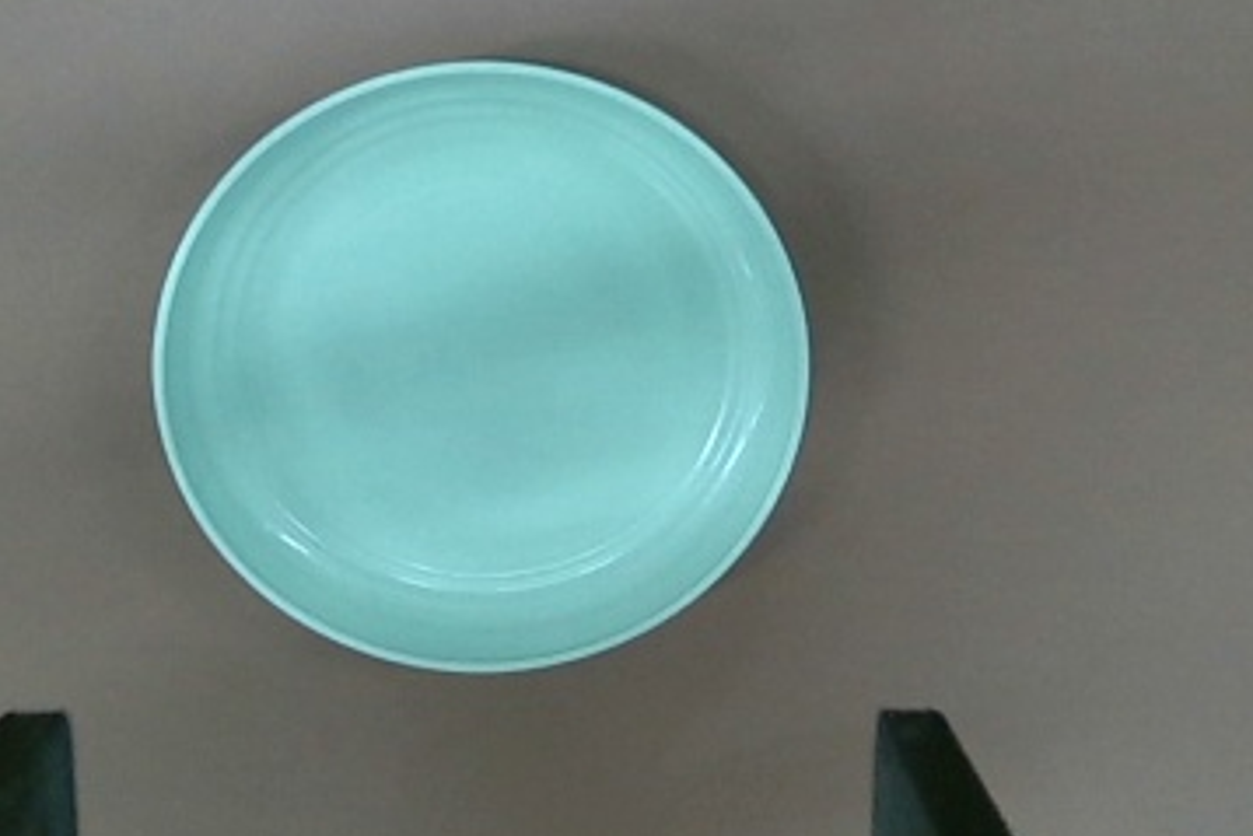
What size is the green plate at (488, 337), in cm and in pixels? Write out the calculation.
Physical span ≈ 19.7 cm
Edge pixels: (155, 367), (806, 367)
Apparent span = 806 − 155 = 651 px
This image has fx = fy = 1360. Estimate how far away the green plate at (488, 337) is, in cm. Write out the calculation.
Depth = focal length × physical span ÷ apparent span = 1360 × 19.7 ÷ 651 = 41.2 cm
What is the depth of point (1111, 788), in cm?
49.0
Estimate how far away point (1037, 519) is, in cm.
45.9
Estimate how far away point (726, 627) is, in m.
0.47
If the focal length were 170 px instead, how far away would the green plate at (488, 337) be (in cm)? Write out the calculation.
Depth = focal length × physical span ÷ apparent span = 170 × 19.7 ÷ 651 = 5.1 cm
